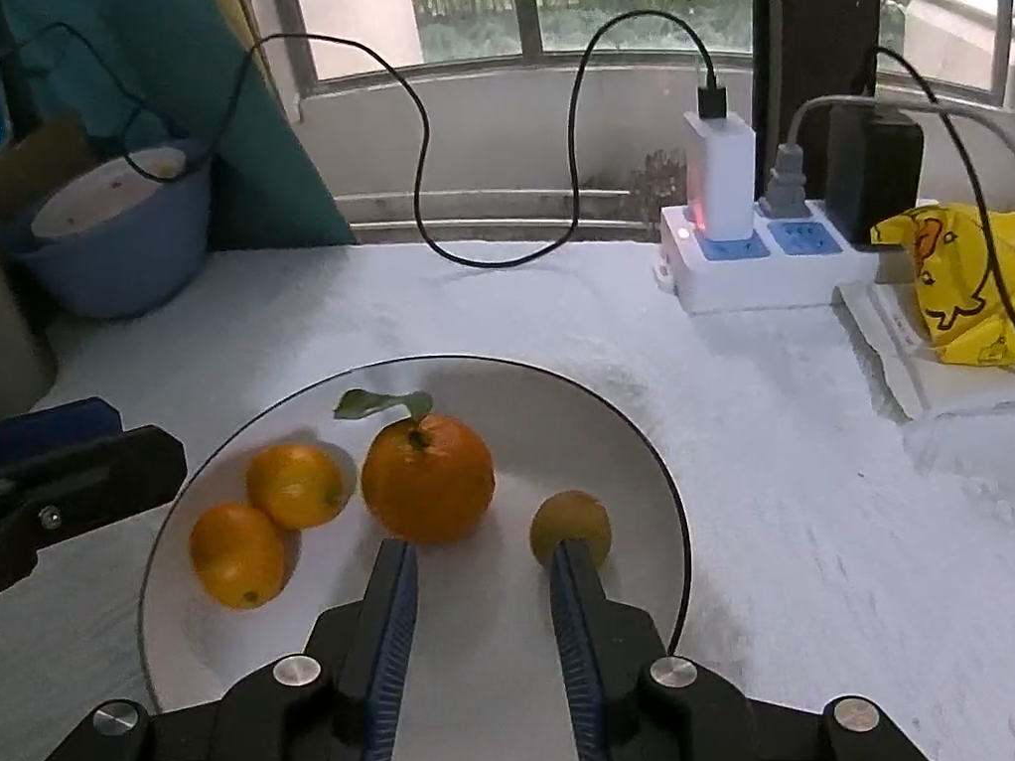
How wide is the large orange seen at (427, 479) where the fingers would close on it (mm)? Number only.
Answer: 44
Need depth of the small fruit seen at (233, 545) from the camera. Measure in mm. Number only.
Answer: 183
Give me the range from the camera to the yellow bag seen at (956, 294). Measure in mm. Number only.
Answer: 194
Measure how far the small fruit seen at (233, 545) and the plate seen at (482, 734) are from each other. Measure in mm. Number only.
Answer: 98
